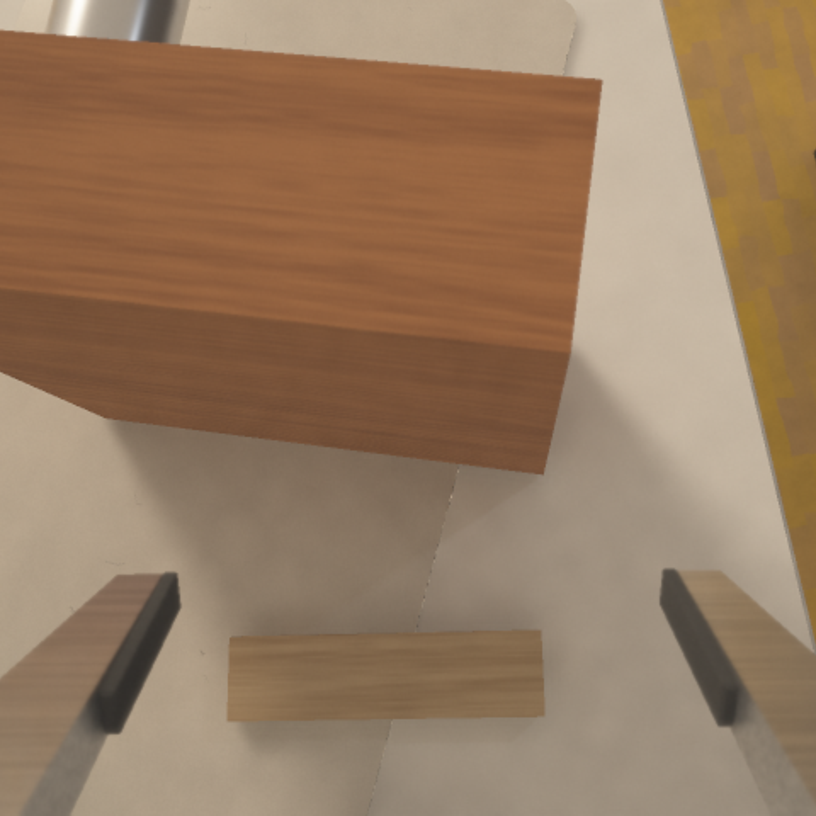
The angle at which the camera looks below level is 76°.
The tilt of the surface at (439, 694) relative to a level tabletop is 0°.
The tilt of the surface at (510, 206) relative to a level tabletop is 0°.
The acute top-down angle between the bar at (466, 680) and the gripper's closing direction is 1°.
